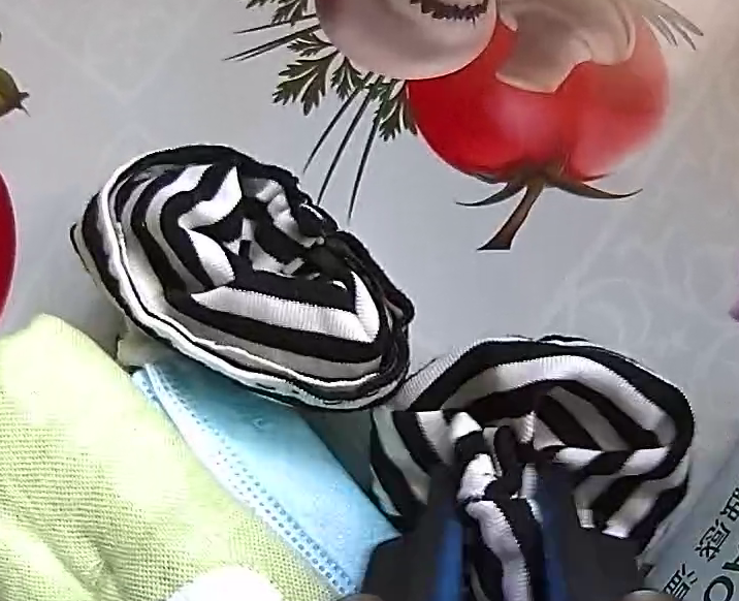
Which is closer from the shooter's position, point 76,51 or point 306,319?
point 306,319

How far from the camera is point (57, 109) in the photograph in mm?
173

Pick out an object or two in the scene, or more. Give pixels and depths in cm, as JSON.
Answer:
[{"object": "black-and-white striped cloth", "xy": [546, 430], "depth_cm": 11.6}, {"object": "green towel", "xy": [100, 498], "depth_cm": 10.1}, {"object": "blue face mask", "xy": [278, 475], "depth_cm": 11.8}]

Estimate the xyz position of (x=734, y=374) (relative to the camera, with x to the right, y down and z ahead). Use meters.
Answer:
(0.086, 0.017, 0.132)

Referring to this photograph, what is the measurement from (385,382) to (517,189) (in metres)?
0.057

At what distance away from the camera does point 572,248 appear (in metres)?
0.142

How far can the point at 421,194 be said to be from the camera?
149mm

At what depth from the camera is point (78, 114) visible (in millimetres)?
171

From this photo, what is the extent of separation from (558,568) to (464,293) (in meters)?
0.074

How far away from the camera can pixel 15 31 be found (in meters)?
0.181

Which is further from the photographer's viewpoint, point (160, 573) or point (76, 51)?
point (76, 51)

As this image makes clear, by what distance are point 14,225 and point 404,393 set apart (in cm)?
13.2

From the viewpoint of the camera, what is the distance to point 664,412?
4.32 inches

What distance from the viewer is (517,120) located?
5.79 inches

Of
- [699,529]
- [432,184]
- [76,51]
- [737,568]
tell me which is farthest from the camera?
[76,51]

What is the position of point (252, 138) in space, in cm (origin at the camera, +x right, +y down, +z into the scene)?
(-3.1, -4.1, 15.9)

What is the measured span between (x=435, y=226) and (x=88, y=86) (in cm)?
11.5

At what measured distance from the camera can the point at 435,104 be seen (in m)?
0.151
